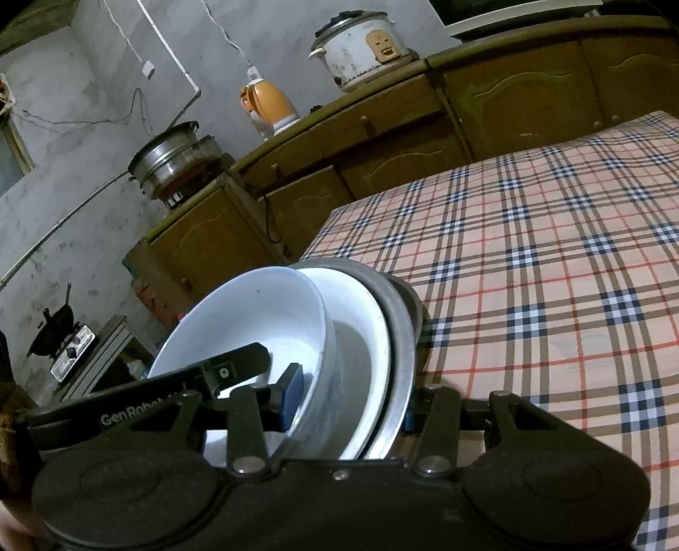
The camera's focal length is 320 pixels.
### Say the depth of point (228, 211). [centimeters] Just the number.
107.1

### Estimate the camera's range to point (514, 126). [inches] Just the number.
22.8

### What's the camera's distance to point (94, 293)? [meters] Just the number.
1.499

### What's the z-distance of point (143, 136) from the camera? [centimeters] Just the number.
164.3

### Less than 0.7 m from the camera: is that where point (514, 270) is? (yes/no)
Yes

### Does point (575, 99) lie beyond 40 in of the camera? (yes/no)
No

